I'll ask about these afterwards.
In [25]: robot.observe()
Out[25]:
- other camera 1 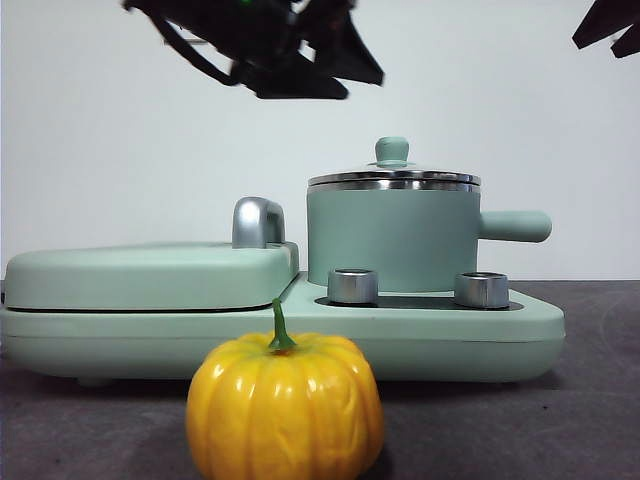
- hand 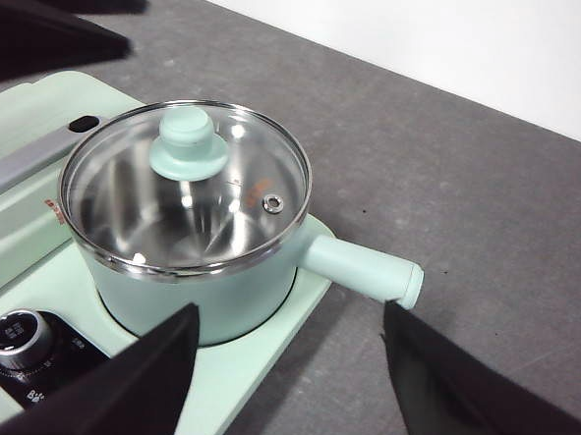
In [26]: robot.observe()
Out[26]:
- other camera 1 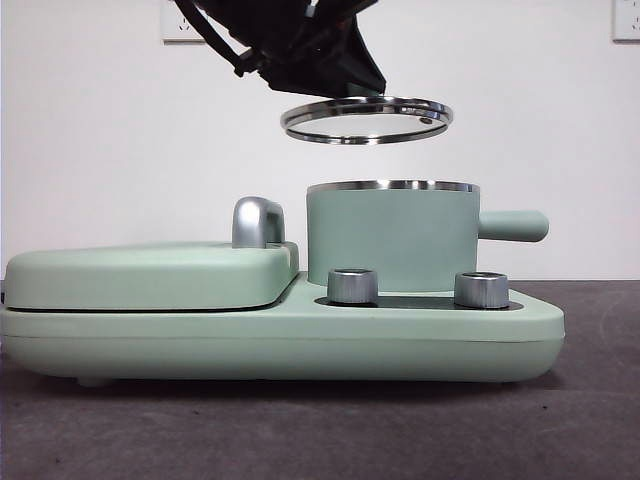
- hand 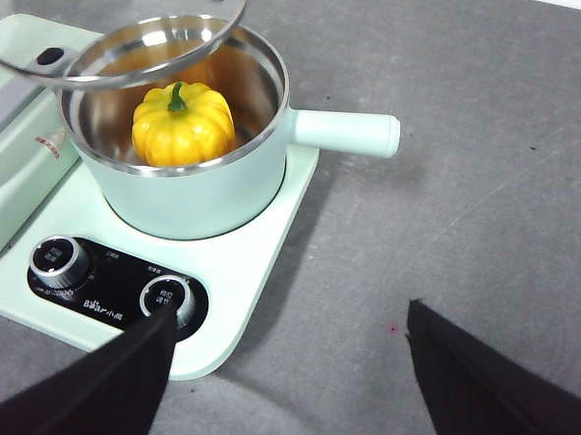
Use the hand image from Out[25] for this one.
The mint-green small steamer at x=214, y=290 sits 25.4 cm from the camera.
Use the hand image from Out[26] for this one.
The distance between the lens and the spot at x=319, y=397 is 33.3 cm.
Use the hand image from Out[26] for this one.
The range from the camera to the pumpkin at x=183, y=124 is 33.5 cm.
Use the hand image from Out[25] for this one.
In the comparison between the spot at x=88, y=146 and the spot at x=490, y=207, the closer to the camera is the spot at x=88, y=146.
